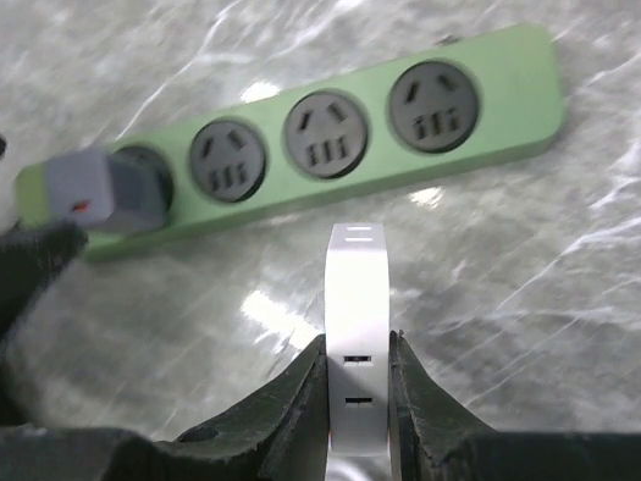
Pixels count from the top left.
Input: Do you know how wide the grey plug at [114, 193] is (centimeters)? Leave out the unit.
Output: 3.2
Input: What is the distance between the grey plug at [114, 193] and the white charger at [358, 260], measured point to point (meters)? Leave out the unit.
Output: 0.111
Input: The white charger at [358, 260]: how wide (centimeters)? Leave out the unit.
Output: 1.6
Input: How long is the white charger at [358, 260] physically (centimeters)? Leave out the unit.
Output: 6.7
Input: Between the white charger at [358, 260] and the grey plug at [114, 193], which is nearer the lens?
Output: white charger
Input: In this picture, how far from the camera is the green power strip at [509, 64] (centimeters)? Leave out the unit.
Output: 18.2
